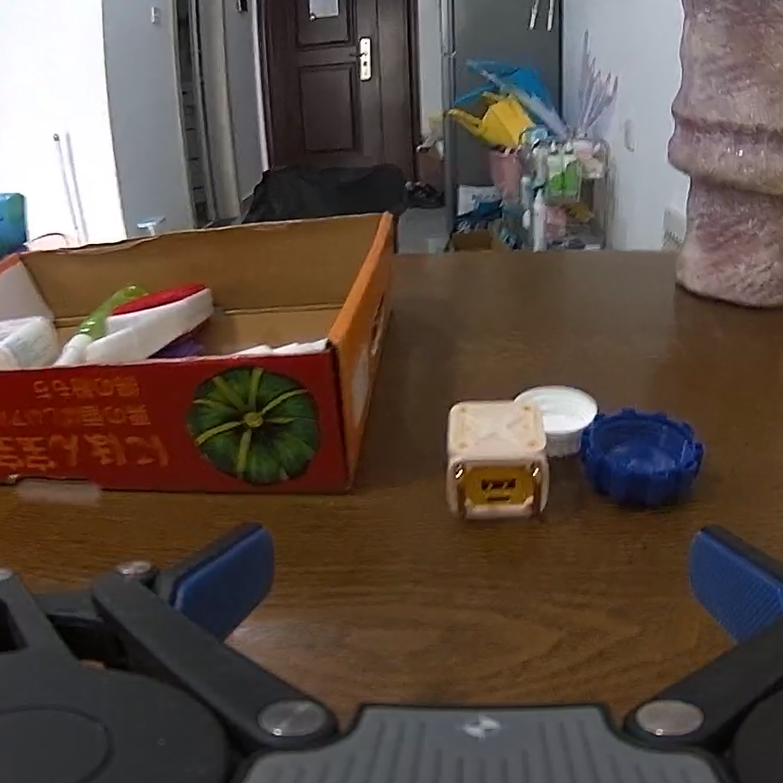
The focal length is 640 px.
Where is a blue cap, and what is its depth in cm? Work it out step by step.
Position in the image: (637, 458)
Edges: (581, 450), (699, 468)
Span in pixels = sqrt((699 - 581)^2 + (468 - 450)^2) = 119 px
Physical span: about 5.1 cm
Depth = focal length * physical span / span in pixels = 640 * 5.1 / 119 = 27.4 cm
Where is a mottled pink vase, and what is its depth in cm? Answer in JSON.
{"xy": [752, 143], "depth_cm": 40.2}
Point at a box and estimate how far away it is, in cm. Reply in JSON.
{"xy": [206, 423], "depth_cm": 25.1}
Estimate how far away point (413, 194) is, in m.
3.94
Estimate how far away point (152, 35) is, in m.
2.52
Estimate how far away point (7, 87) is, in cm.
206.2
